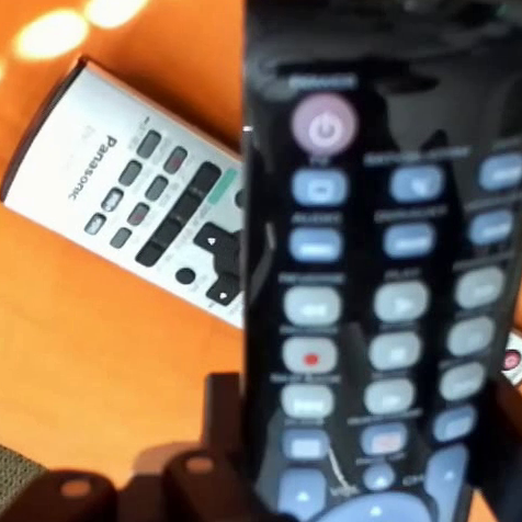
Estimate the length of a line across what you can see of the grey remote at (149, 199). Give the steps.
Real size ≈ 4.9 cm
Edges: (115, 263), (190, 124)
Size in pixels = √((190 - 115)² + (263 - 124)²) = 158 px
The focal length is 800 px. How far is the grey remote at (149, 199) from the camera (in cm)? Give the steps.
Distance = focal length × real size / size in pixels = 800 × 4.9 / 158 = 24.8 cm
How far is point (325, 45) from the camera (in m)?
0.108
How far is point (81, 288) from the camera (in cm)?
27.2
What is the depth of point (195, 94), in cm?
24.0
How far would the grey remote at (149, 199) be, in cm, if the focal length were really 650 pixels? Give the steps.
Distance = focal length × real size / size in pixels = 650 × 4.9 / 158 = 20.2 cm
